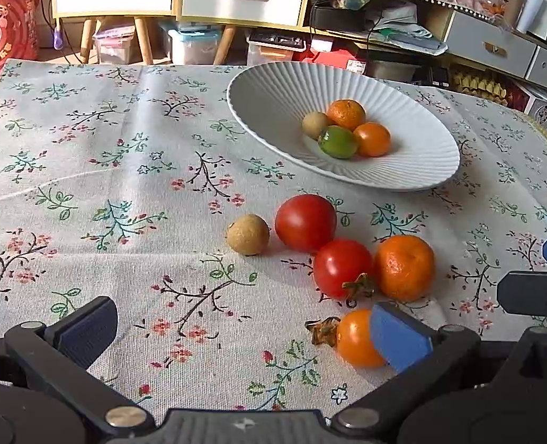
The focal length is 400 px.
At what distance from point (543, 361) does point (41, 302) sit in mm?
220

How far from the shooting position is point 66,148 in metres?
0.276

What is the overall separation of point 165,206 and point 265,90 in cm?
15.1

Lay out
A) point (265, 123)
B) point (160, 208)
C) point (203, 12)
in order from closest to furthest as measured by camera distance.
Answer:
point (160, 208)
point (265, 123)
point (203, 12)

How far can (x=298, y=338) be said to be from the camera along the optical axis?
204 mm

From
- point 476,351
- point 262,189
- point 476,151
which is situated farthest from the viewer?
point 476,151

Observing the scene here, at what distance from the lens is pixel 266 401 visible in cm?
17.4

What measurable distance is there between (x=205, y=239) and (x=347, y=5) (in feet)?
3.431

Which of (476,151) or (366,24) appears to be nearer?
(476,151)

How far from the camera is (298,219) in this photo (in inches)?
9.20

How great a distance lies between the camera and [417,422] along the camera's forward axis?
2.27 inches

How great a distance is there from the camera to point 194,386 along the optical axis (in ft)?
0.569

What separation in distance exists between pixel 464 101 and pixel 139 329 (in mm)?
516

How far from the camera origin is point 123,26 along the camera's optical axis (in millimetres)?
1028

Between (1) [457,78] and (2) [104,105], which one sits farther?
(1) [457,78]

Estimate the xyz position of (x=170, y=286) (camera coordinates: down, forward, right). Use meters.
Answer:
(0.036, 0.212, -0.056)

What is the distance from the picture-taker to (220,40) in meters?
1.110

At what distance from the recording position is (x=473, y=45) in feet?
3.837

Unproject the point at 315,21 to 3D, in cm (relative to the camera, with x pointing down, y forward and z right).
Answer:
(-59.5, 106.6, 13.5)

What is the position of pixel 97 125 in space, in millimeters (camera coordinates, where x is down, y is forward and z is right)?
(-81, 302, -147)

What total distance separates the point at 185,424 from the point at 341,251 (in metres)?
0.167

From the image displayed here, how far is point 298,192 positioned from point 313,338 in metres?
0.116
